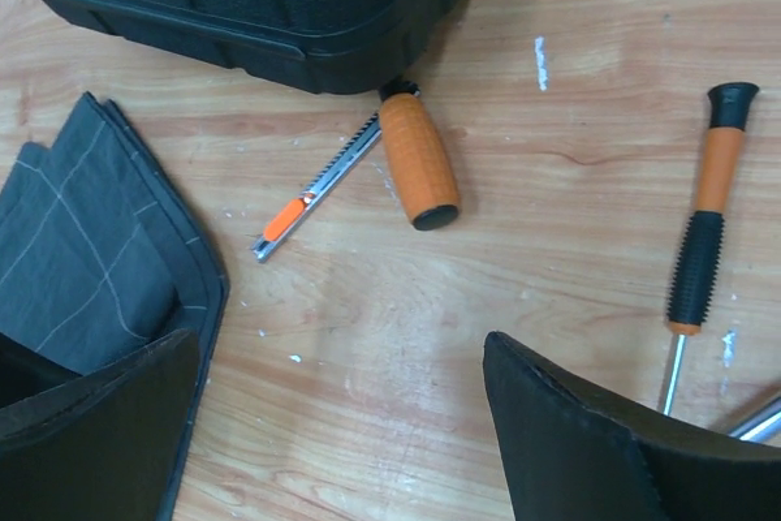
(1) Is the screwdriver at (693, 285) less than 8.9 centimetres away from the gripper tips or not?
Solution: No.
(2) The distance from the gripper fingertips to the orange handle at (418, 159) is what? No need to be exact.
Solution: Approximately 11 centimetres.
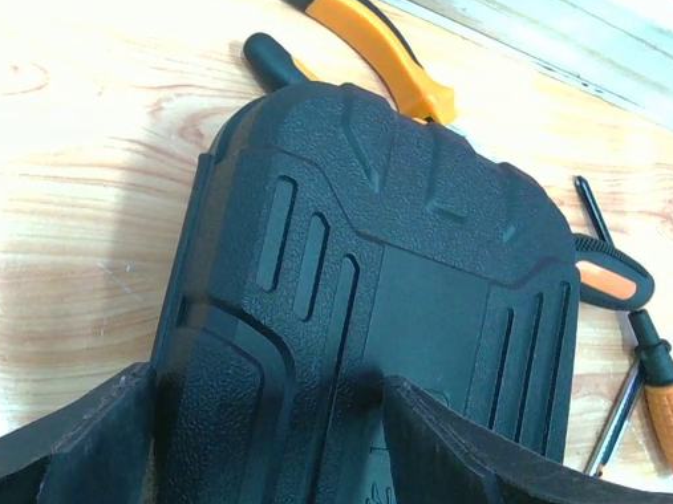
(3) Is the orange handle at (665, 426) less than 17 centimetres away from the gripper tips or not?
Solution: No.
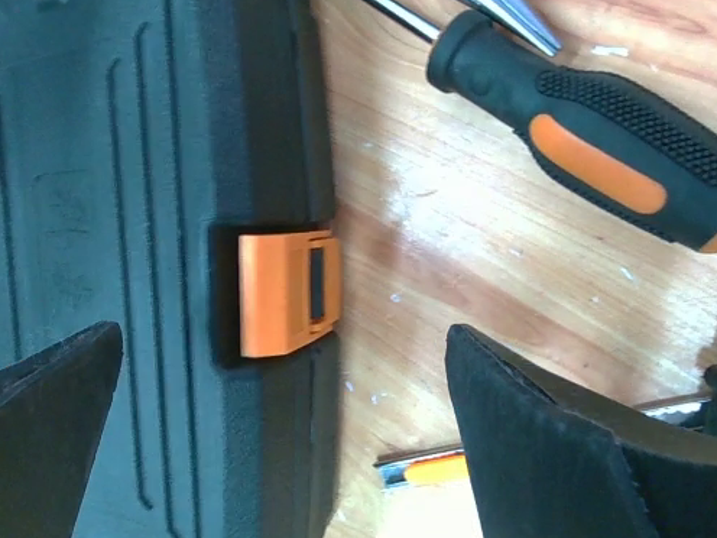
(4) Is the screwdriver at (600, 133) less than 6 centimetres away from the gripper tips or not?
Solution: No.
